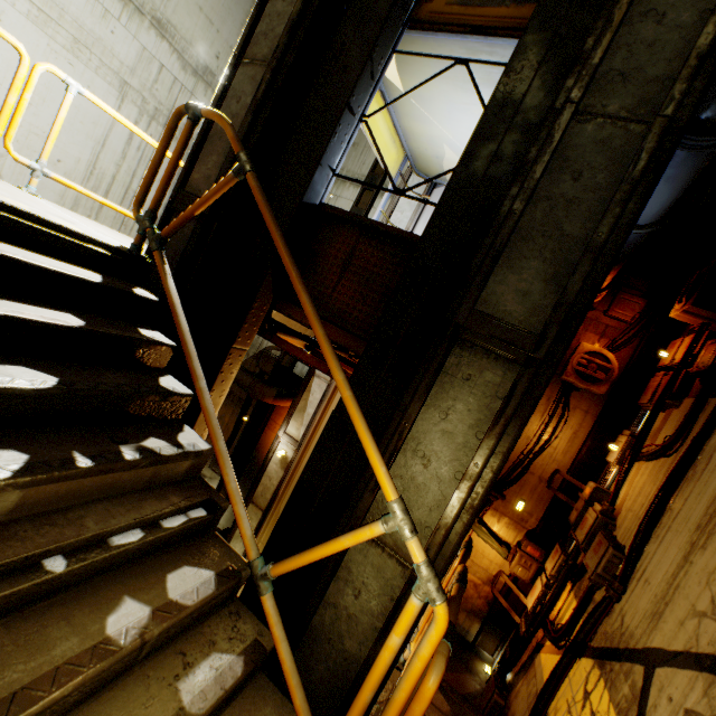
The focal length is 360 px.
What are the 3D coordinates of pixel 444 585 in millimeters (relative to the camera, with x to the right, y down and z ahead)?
(768, 2016, 3170)

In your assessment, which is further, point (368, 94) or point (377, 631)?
point (368, 94)

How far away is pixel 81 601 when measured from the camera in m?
1.68

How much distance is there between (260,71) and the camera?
331cm

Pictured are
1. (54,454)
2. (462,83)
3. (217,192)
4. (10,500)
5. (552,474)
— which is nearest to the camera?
(10,500)

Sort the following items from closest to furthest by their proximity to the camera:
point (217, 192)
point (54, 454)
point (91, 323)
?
point (54, 454) → point (91, 323) → point (217, 192)

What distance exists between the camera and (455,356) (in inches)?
91.7

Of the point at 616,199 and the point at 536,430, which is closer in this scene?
the point at 616,199

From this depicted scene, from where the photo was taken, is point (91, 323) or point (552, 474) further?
point (552, 474)

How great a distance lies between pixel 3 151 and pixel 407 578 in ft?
31.3

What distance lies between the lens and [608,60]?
2195 millimetres

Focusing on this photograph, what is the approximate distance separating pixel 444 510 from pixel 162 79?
414 inches

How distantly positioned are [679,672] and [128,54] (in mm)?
12395

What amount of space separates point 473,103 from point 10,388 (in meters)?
5.07

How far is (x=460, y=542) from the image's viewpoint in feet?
7.23

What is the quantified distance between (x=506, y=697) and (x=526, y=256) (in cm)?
764

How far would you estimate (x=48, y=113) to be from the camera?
6.80 metres

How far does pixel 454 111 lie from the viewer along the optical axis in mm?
4516

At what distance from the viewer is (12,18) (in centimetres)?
595

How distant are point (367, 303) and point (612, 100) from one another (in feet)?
7.02

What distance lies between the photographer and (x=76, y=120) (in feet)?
23.5

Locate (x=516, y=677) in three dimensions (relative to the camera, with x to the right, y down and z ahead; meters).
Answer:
(2.71, 5.47, 6.13)

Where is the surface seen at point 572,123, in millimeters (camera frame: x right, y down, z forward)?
(1335, -1460, 2230)
